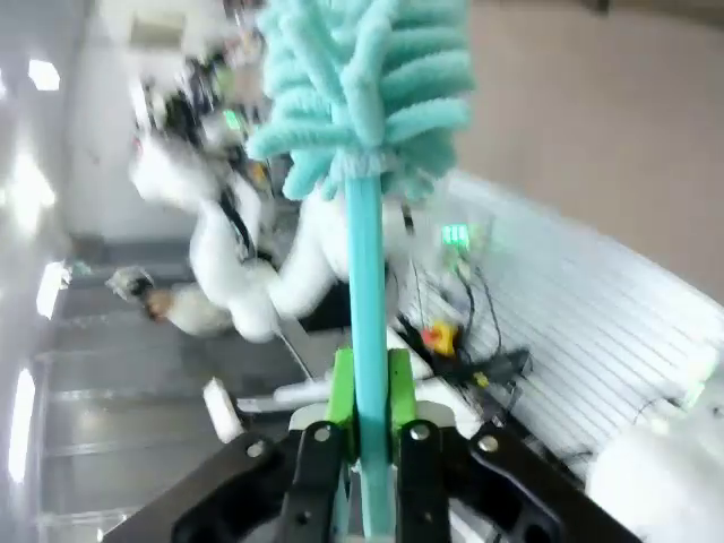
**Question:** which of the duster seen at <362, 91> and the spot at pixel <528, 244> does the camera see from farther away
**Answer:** The spot at pixel <528, 244>.

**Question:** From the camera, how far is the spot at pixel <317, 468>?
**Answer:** 89 mm.

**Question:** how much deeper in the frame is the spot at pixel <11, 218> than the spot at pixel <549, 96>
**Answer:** 2167 mm.

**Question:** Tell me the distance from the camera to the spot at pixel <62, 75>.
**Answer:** 3586 mm.

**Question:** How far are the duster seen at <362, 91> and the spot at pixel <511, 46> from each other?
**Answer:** 778 mm.

